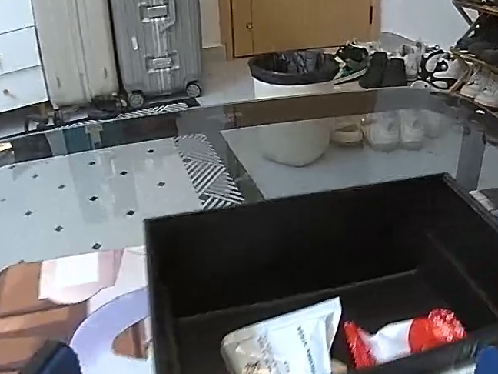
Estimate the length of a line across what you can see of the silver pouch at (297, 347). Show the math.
Real span: about 5.7 cm
Edge pixels: (229, 370), (334, 336)
Span in the image = sqrt((334 - 229)^2 + (370 - 336)^2) = 110 px
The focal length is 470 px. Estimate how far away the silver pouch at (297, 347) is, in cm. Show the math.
Distance = focal length * real span / span in the image = 470 * 5.7 / 110 = 24.4 cm
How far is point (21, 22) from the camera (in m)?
1.52
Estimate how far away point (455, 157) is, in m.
0.47
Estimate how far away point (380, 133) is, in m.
0.54
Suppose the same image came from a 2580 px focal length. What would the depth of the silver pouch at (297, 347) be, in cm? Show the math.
Distance = focal length * real span / span in the image = 2580 * 5.7 / 110 = 133.7 cm
